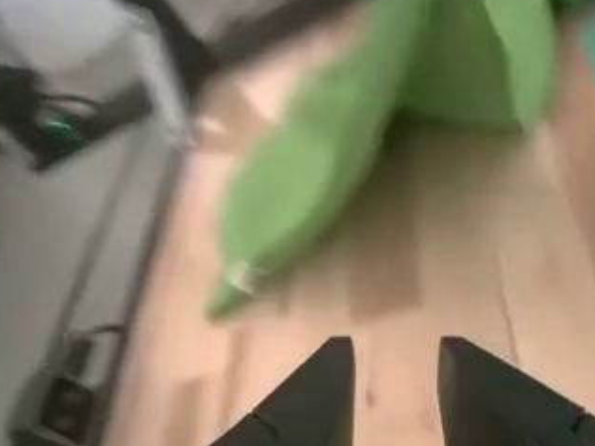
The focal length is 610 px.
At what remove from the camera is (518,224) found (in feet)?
1.07

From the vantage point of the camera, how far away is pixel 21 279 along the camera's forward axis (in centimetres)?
268.3

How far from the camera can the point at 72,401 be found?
1.309ft

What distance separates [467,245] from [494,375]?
26.0 cm

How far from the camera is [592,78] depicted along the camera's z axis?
0.37m

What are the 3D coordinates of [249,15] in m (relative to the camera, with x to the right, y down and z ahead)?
(-0.052, -0.233, 0.707)

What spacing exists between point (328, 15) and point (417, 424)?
470 millimetres

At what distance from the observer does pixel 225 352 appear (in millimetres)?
392

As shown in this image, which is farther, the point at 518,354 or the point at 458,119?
the point at 458,119

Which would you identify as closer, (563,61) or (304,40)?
(563,61)

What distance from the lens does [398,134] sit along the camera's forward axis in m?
0.44

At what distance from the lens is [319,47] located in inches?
23.65

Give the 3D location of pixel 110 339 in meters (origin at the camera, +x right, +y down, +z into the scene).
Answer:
(-0.140, 0.088, 0.467)

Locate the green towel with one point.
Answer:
(373, 83)

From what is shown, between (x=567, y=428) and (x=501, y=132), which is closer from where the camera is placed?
(x=567, y=428)

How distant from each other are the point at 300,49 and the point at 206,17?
178 mm

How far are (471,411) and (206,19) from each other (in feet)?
2.37

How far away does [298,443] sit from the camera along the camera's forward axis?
6.6 centimetres
